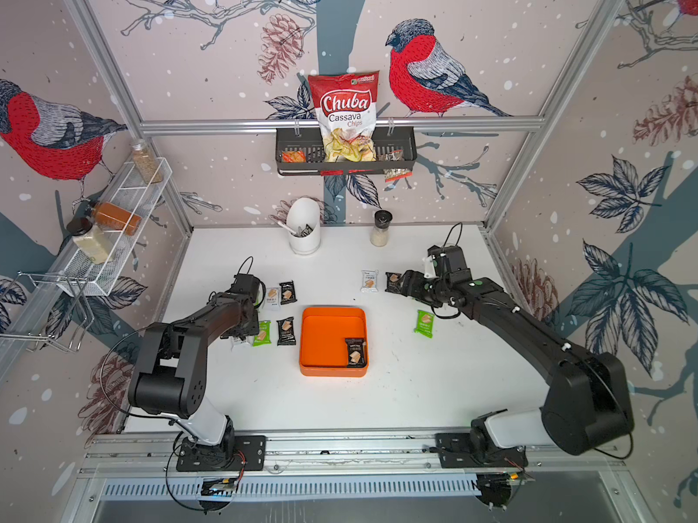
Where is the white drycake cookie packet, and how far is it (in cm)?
(370, 277), 105.5 cm
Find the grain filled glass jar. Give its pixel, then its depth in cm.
(151, 173), 86.3 cm
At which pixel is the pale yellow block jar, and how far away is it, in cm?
(88, 236), 65.7 cm
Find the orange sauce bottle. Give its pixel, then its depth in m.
(109, 214), 0.737 m
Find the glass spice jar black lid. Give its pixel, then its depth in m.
(380, 235), 1.134 m
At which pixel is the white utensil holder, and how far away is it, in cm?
(303, 215), 108.6 cm
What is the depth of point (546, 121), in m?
0.917
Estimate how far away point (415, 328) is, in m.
0.945
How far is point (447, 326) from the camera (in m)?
0.945
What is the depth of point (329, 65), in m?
0.857
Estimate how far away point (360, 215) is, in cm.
124.8
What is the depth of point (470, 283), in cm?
63.1
